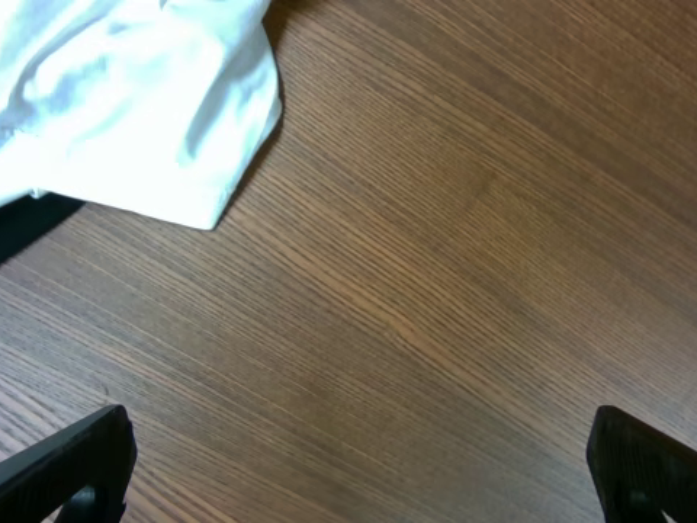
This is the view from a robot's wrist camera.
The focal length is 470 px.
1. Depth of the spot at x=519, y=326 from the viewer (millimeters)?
243 millimeters
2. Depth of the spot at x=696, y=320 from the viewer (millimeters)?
249 millimeters
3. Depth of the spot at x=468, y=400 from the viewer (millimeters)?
243 millimeters
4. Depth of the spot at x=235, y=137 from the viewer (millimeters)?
212 millimeters
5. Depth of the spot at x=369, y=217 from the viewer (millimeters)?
235 millimeters
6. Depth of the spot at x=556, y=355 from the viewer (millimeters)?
245 millimeters
